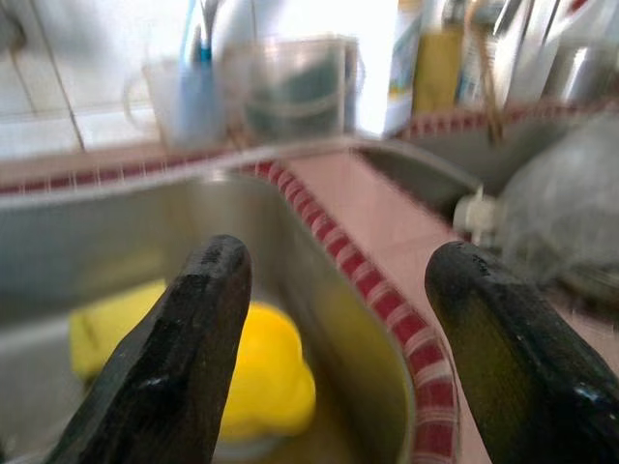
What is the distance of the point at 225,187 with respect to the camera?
36.0 cm

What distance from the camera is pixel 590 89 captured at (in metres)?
0.513

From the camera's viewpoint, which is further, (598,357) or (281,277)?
(281,277)

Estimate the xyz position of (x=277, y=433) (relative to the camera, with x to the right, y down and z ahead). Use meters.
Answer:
(-0.026, 0.142, 0.270)

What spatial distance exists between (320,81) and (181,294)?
303mm

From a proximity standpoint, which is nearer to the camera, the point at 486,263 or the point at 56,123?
the point at 486,263

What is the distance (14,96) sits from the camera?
34.6cm

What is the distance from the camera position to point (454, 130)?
18.01 inches

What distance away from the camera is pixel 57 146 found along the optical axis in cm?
37.7

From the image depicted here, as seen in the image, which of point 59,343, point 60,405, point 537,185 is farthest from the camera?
point 537,185

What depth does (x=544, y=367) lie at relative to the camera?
2.38 inches

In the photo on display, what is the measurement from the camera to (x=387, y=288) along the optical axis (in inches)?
8.38

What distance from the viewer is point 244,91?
332 millimetres

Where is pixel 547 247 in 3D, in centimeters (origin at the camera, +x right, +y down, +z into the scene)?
(24.7, 1.8, 41.2)

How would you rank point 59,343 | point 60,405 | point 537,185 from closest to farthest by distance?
1. point 60,405
2. point 59,343
3. point 537,185

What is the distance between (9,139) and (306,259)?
12.04 inches

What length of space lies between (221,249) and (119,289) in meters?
0.337

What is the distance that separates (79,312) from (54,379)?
0.060 m

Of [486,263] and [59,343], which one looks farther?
[59,343]

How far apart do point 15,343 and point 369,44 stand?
427 mm

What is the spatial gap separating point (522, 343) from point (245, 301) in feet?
0.204

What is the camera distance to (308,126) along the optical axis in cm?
34.7

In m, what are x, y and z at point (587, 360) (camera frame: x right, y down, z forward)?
(0.042, 0.020, 0.060)
